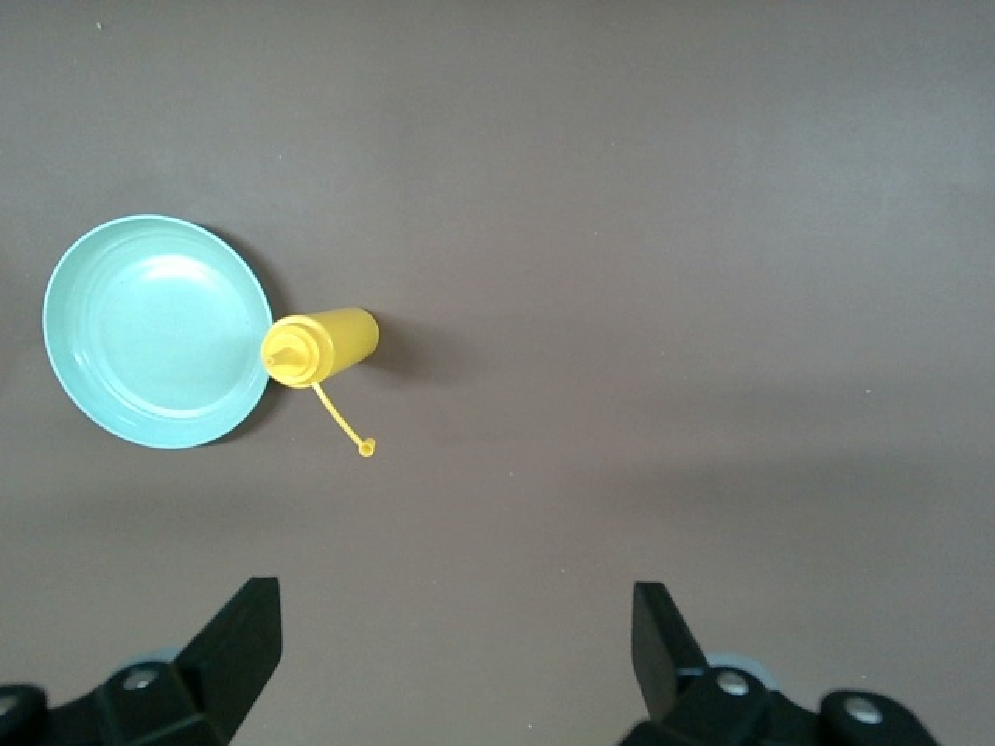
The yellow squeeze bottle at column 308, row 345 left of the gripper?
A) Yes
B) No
A) Yes
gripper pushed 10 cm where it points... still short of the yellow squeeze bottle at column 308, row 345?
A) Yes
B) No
A) Yes
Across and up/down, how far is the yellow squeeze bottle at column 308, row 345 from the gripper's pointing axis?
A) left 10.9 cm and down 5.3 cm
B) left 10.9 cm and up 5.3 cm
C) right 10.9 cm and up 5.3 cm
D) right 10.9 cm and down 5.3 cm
B) left 10.9 cm and up 5.3 cm
